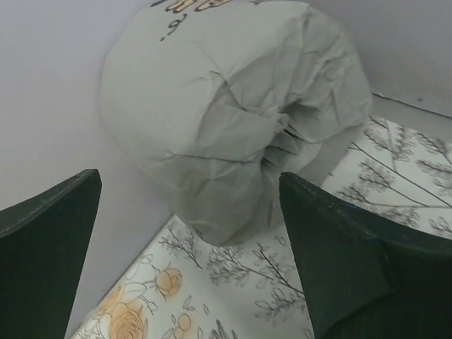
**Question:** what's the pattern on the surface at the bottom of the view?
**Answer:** It has a floral print with leafy branches and yellow-orange flowers on a pale background.

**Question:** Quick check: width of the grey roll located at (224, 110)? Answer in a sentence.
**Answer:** The span of the grey roll located at (224, 110) from edge to edge is 9.4 centimeters.

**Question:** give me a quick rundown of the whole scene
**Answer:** A pale grey-green, wrinkled, bag-like item with some dark marking near its top sits on a flower-printed surface. Plain grey walls or panels are behind and beside it. Two dark gripper fingers come in from the left and right edges.

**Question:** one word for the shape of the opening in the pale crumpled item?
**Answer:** Round

